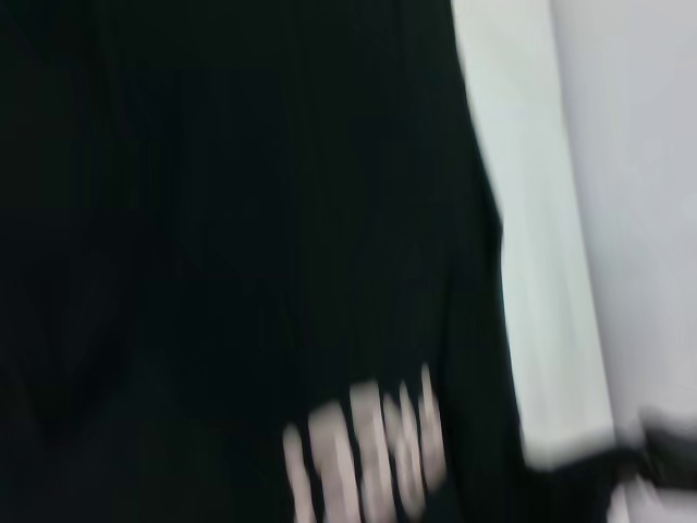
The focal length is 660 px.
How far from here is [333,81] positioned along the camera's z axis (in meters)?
0.401

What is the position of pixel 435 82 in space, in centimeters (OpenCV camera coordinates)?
(7.6, -14.9, 54.2)

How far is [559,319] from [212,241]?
0.561 m

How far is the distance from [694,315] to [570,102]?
1.103 ft

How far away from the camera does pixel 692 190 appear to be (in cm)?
88.0

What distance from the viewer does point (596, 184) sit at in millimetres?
939

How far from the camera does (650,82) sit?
35.54 inches

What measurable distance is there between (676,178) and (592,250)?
140 mm

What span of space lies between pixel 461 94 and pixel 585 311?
41.2 centimetres

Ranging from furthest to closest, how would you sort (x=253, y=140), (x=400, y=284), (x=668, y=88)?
1. (x=668, y=88)
2. (x=400, y=284)
3. (x=253, y=140)

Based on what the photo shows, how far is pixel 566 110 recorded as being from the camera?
0.957 metres

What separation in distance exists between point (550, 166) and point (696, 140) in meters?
0.208

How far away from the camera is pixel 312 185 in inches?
14.24

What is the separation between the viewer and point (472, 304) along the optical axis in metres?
0.526

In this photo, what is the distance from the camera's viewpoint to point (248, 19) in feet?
1.113

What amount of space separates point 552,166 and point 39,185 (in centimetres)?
73.9

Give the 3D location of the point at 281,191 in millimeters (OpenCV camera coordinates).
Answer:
(-30, -38, 337)

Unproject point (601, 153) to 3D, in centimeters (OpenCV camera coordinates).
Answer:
(36.4, -15.7, 93.5)

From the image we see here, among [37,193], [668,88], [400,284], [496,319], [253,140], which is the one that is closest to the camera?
[37,193]

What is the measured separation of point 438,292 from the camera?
47.9 centimetres

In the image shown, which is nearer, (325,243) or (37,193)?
(37,193)

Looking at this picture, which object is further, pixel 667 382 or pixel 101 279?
pixel 667 382
